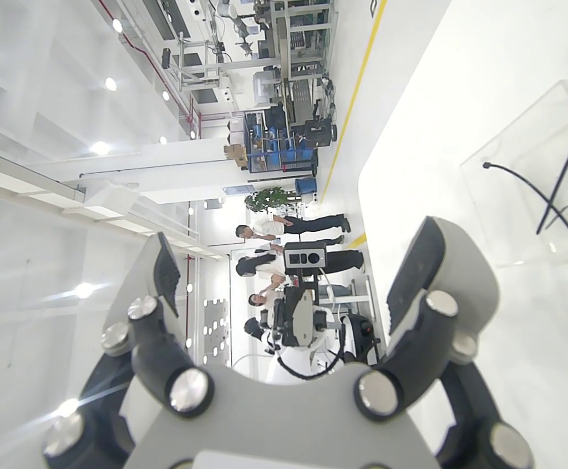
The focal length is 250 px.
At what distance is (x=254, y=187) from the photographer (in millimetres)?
5882

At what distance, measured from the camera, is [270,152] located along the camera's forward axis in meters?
4.967

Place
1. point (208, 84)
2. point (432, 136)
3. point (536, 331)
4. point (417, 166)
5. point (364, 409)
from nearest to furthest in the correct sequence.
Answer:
point (364, 409), point (536, 331), point (432, 136), point (417, 166), point (208, 84)

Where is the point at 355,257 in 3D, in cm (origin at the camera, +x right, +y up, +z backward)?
(88.7, -26.6, -309.1)

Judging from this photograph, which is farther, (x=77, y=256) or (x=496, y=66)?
(x=77, y=256)

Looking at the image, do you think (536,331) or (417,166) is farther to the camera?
(417,166)

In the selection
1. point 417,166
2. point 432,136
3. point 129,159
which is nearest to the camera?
point 432,136

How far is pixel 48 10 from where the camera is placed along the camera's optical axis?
3.567m

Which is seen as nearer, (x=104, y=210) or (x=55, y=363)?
(x=55, y=363)

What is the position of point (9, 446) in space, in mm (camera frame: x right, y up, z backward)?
(-3610, -2763, -3454)

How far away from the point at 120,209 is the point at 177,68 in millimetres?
3118

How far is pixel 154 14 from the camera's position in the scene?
486.9cm

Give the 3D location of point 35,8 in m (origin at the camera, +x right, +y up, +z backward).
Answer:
(-3.789, 3.446, -3.505)

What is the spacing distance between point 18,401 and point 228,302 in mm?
3785

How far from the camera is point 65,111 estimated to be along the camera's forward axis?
4.060m

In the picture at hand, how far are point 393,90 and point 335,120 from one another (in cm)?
188.8

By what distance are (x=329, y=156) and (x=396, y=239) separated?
156.91 inches

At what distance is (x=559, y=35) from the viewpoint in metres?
0.155

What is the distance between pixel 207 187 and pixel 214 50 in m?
2.676

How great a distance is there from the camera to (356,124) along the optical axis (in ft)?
8.689

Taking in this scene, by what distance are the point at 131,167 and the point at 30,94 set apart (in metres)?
1.986

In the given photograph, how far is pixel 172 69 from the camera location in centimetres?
354.3

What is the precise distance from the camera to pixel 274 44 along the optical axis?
11.366 feet
